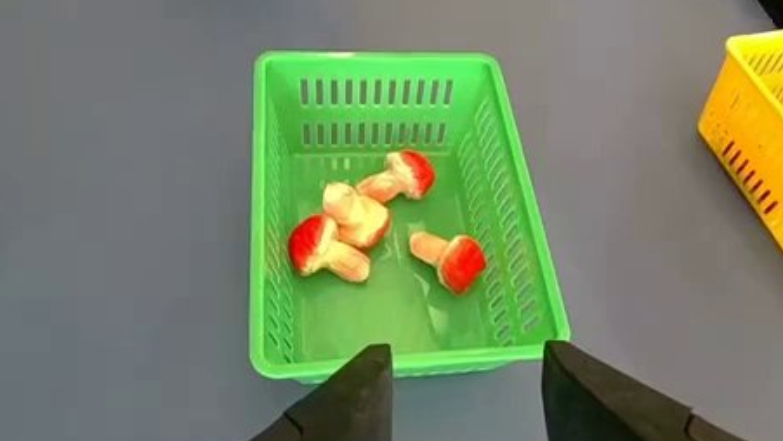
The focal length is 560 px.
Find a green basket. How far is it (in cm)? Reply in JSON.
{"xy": [348, 105], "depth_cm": 27.8}
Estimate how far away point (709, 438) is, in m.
0.067
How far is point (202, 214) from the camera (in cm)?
27.7
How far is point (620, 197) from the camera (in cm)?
31.3
